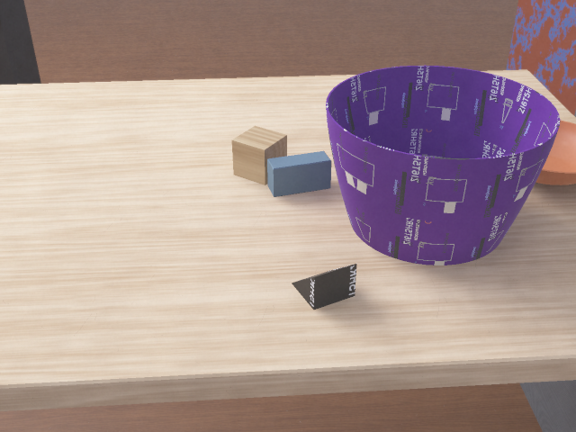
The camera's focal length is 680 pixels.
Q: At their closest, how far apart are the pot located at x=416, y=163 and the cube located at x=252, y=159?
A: 9.0 centimetres
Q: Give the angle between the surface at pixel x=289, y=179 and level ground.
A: 90°
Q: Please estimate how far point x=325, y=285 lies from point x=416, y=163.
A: 13.4 centimetres
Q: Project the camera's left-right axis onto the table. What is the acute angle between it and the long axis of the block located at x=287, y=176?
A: 17°
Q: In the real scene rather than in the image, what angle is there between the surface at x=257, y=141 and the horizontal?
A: 0°
